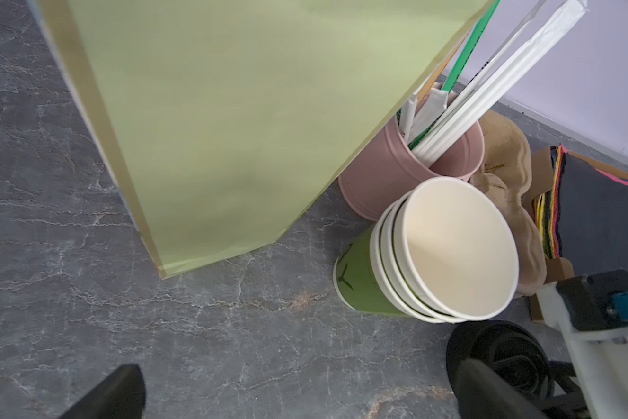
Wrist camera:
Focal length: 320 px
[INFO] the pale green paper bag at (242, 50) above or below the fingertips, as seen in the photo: Above.
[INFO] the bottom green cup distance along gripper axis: 5.9in.
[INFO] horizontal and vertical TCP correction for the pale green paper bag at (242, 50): Left 0.4in; up 3.3in.
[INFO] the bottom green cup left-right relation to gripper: Right.
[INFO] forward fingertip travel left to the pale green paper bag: 0.8in.
